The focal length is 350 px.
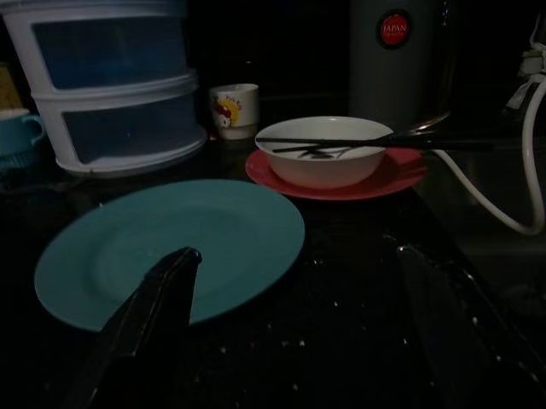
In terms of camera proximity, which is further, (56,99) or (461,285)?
(56,99)

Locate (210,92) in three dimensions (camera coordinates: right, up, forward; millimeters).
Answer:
(-111, 186, 579)

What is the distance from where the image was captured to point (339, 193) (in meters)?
0.365

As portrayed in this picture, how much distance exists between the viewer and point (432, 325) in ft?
0.284

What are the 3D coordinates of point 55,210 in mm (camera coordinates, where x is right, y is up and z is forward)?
(-261, -7, 405)

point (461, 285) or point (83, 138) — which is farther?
point (83, 138)

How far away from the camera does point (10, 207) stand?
0.419 m

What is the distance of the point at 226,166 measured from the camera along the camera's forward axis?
0.495 m

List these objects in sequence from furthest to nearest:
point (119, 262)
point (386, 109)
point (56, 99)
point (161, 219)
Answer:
point (386, 109), point (56, 99), point (161, 219), point (119, 262)

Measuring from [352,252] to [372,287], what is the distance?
0.145 feet

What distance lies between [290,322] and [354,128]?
0.971 ft

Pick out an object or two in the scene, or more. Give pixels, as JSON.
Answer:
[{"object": "blue plate", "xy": [171, 247]}, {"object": "bowl", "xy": [324, 157]}]

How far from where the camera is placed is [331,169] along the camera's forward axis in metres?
0.347

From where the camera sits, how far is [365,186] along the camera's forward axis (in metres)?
0.382

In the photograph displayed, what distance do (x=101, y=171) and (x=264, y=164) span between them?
0.231m

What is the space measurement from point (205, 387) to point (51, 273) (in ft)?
0.529

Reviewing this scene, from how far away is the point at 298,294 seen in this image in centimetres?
25.2

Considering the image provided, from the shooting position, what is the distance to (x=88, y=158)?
48.8cm
